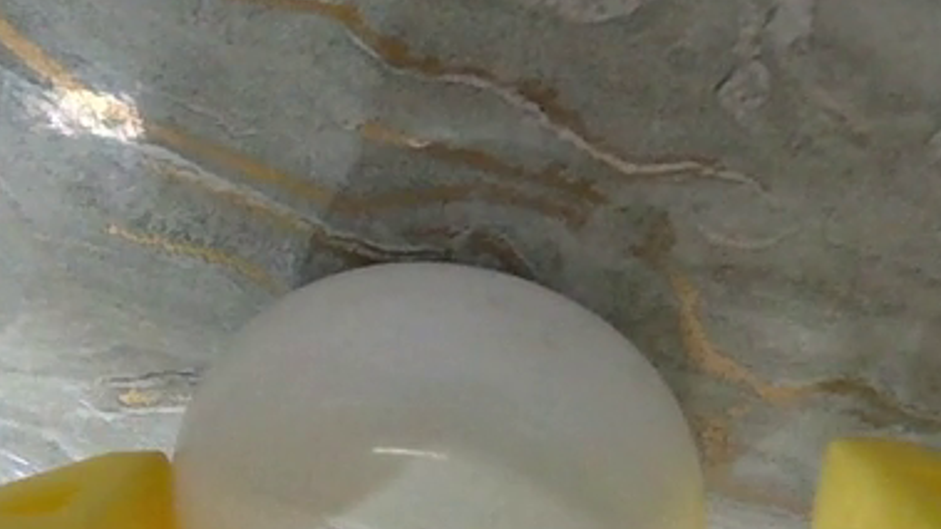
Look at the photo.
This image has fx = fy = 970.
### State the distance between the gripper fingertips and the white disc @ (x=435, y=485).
Around 18 millimeters, I'd say.

